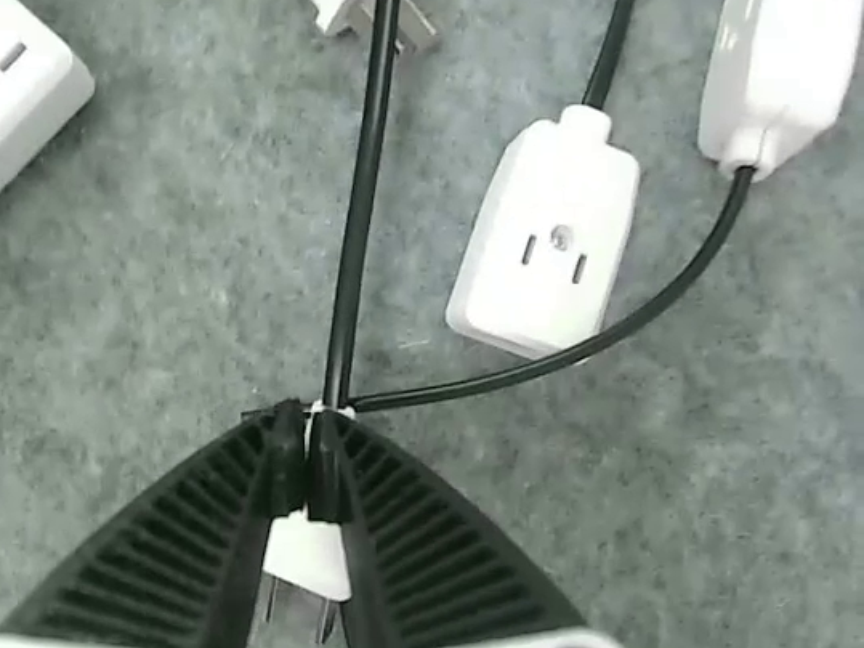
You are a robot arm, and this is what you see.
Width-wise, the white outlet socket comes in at 0.032 m.
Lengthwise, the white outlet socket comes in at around 0.056 m.
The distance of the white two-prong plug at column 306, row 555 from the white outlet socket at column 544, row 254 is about 0.078 m.
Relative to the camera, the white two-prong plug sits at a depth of 0.137 m.
